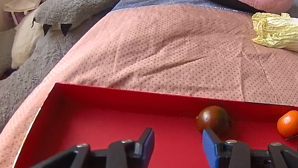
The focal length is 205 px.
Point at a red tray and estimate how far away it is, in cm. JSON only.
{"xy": [109, 123], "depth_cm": 22.8}
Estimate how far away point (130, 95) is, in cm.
23.1
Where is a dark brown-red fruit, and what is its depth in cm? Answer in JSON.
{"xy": [213, 120], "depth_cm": 21.8}
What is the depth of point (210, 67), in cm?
32.6
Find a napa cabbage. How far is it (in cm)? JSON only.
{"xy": [293, 37], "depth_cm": 38.2}
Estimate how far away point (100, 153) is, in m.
0.095
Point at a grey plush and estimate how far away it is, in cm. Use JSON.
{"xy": [70, 4], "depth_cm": 61.7}
